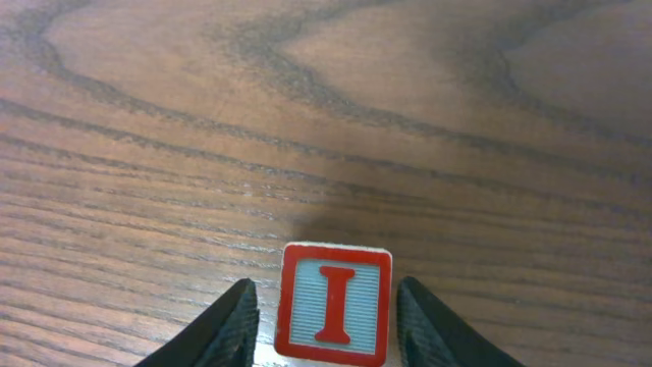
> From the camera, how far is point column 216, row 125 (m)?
0.136 m
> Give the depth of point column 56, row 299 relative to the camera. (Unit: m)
0.129 m
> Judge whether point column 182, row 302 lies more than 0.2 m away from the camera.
no
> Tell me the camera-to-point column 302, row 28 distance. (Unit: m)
0.141 m
